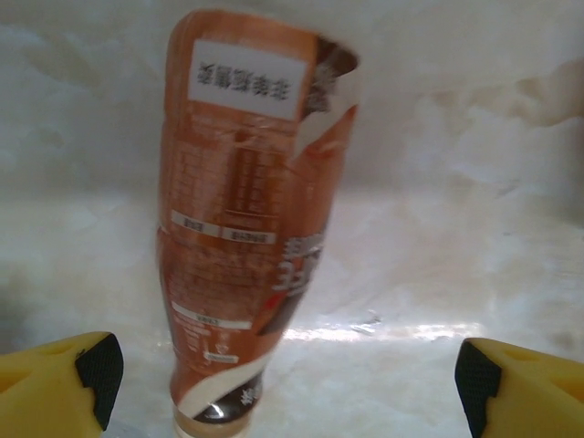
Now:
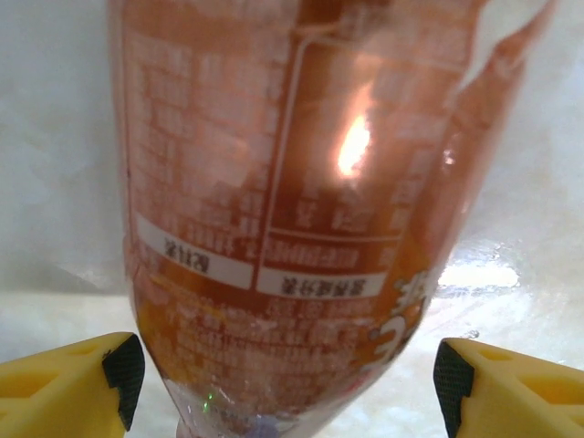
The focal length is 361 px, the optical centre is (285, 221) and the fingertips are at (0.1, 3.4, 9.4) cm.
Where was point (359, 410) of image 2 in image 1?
[301, 383]
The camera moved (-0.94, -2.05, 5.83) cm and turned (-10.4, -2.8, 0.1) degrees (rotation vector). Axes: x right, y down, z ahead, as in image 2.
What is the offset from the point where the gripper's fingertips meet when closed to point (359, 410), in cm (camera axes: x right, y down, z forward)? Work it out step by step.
In image 1: (301, 383)
Lens distortion: small
Corrected for the turn = (301, 383) rotated by (10.4, 2.8, -0.1) degrees = (317, 310)
Disparity in y = 310 - 410 = -100 px
Pixels from centre = 310 - 221 = 89 px
Depth = (focal length · move down - pixels from centre · move ahead) / disparity = (361 · (-2.05) - 89 · 5.83) / (-100) = (-740.05 - 518.87) / (-100) = -1258.92 / (-100) = 12.6 cm
Right of the camera = (x - centre x) · depth / focal length = (359 - 285) · 12.6 / 361 = 2.6 cm
Down from the camera = (y - centre y) · depth / focal length = (410 - 221) · 12.6 / 361 = 6.6 cm
From the fingertips = (right, down, depth) - fingertips = (2.6, 6.6, 12.6) - (0.1, 3.4, 9.4) = (2.5, 3.2, 3.2) cm
Would the fingertips close on that exact spot? no
